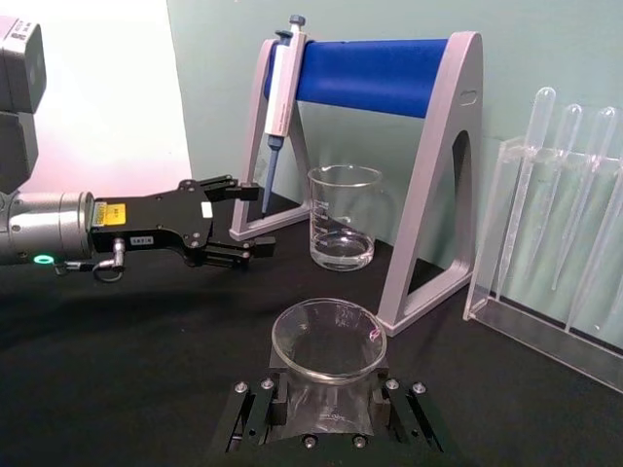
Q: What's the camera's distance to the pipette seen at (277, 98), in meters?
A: 0.458 m
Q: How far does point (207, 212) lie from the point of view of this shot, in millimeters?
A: 339 mm
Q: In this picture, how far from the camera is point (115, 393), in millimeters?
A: 314 mm
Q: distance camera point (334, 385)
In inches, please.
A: 5.4 in
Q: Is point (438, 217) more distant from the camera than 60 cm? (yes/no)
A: No
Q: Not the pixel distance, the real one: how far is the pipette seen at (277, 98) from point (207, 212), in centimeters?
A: 19.4 cm
